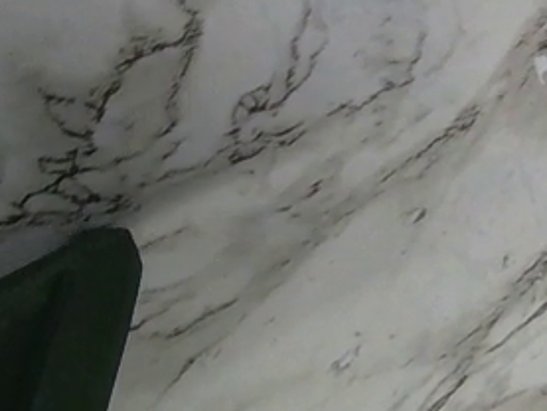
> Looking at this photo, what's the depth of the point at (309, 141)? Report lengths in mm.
171 mm
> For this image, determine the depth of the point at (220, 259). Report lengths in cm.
17.6 cm
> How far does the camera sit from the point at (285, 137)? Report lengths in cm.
16.7 cm
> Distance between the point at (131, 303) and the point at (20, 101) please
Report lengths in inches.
1.8 in
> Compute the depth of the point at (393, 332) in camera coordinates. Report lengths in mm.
221 mm
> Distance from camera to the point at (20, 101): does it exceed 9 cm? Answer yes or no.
yes
